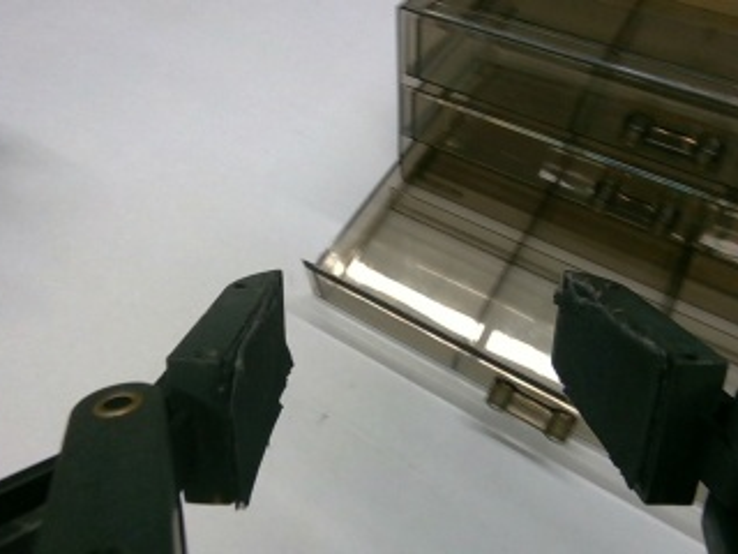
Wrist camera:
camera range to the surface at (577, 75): 18.6cm
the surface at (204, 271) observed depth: 26.5cm
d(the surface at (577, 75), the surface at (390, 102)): 16.2cm
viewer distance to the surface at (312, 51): 36.5cm
